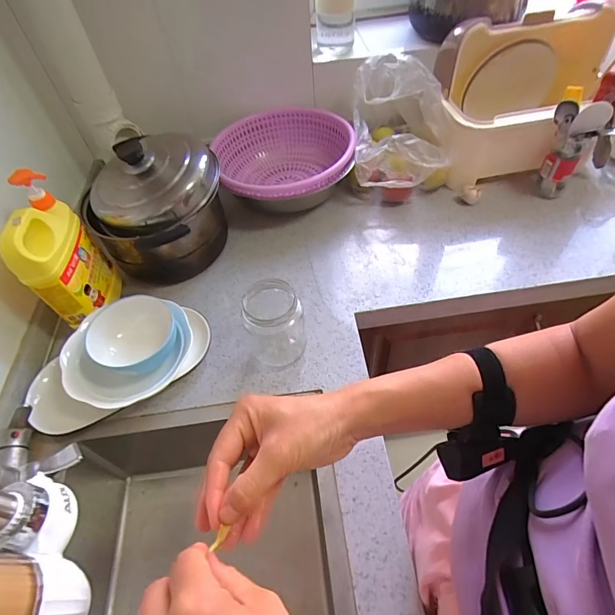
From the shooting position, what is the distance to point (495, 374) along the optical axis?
333 millimetres

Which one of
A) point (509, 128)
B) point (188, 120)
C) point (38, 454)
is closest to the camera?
point (38, 454)

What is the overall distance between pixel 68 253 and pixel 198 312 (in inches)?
8.54

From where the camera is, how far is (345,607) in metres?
0.450

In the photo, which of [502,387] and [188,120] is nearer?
[502,387]

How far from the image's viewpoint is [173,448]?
633 mm

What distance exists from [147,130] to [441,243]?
0.882 metres

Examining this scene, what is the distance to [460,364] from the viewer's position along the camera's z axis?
1.103ft

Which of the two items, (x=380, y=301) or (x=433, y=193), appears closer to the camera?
(x=380, y=301)

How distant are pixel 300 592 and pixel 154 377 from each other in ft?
1.279

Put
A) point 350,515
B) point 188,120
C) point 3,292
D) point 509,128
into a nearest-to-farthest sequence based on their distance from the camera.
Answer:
point 350,515
point 3,292
point 509,128
point 188,120

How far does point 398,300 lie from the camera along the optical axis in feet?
2.264

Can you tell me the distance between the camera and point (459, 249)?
74.4 centimetres

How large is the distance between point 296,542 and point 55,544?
452 millimetres

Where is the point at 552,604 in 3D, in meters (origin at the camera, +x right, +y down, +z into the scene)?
(0.158, 0.191, 0.255)

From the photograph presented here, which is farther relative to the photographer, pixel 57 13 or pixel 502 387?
pixel 57 13

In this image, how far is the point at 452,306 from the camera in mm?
696

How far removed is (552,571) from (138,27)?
1113mm

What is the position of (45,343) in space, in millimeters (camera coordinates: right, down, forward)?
(-447, 62, 669)

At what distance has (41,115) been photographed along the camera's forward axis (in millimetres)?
768

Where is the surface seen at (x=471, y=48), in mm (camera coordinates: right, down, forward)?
(330, -521, 784)

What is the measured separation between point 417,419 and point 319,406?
3.30 inches

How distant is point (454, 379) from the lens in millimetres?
326
